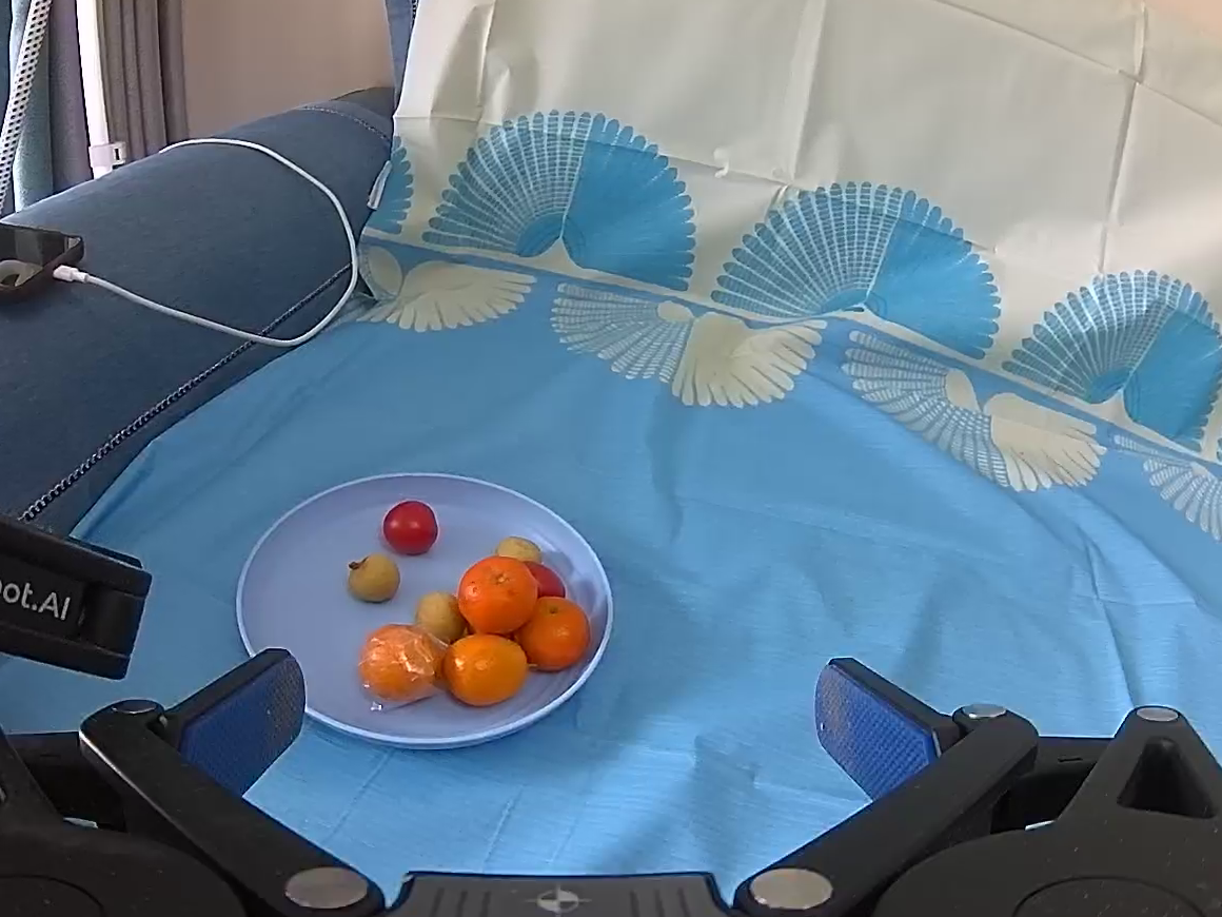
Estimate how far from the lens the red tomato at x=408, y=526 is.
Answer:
I'd say 0.444 m.
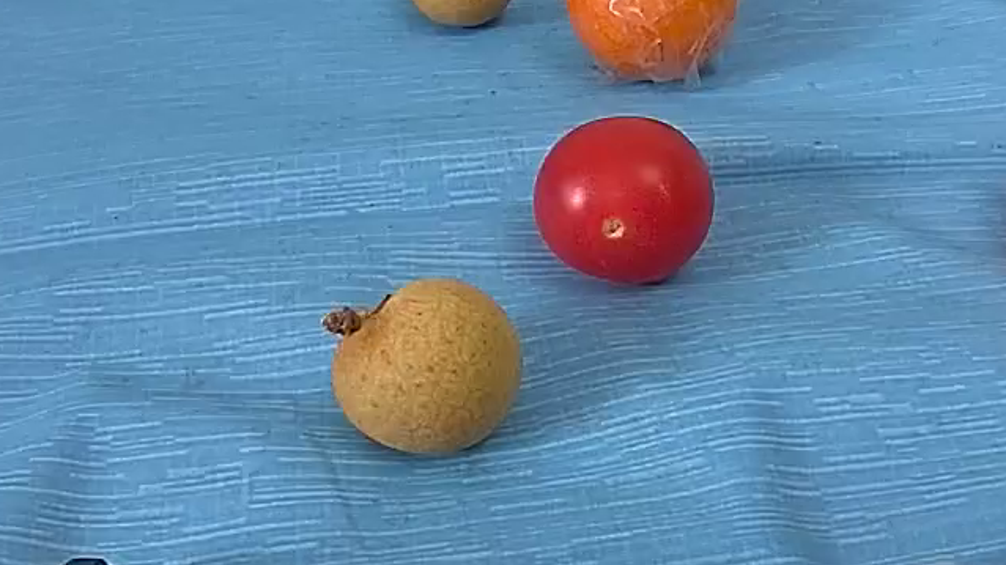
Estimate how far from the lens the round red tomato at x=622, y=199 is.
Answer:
I'd say 0.191 m.
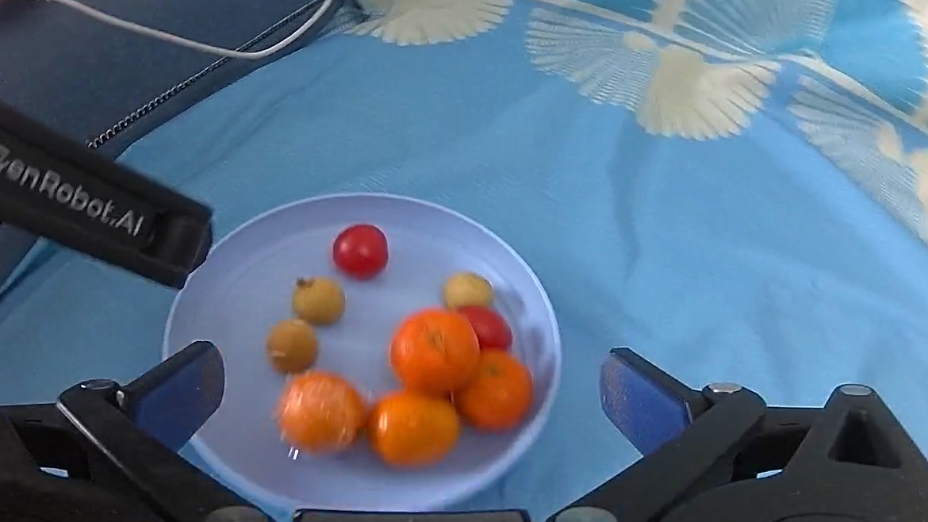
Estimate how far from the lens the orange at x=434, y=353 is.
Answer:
I'd say 0.247 m.
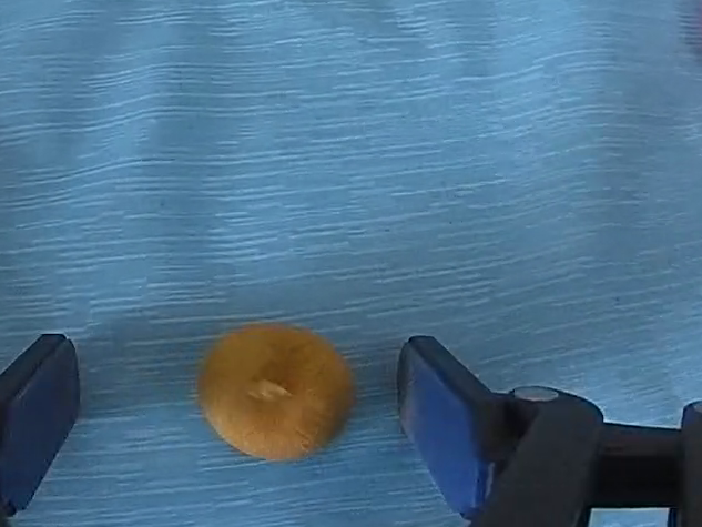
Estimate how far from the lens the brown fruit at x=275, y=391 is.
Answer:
I'd say 0.141 m.
